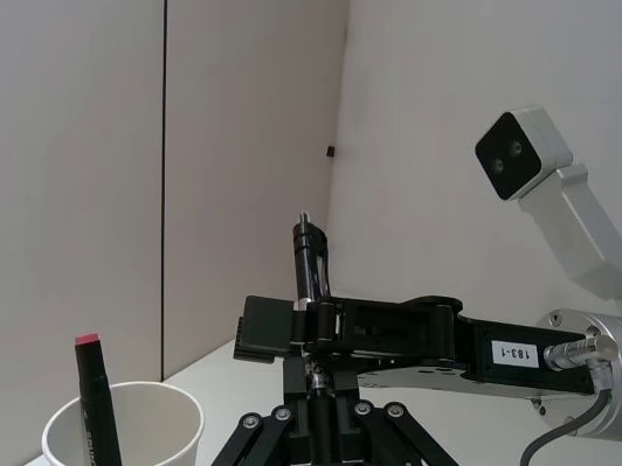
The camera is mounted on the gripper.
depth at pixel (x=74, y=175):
14.8in
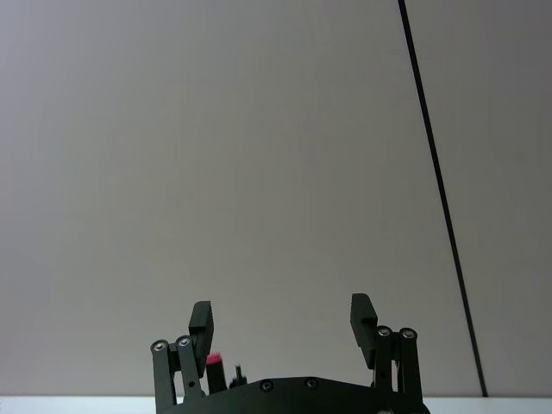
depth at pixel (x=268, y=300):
14.3in
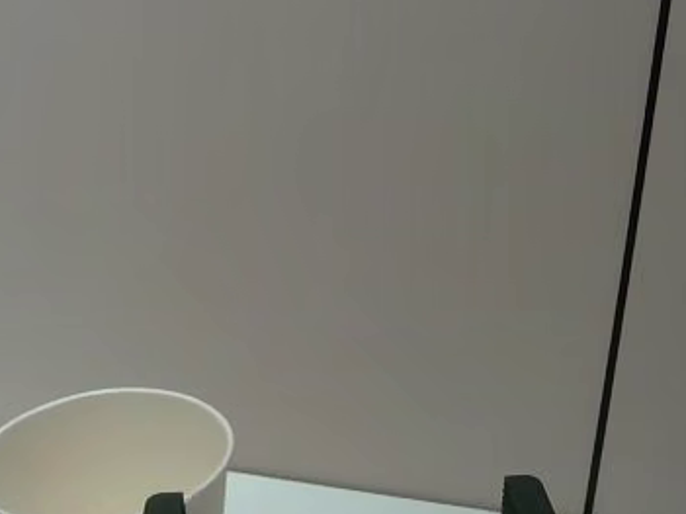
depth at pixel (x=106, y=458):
12.0in
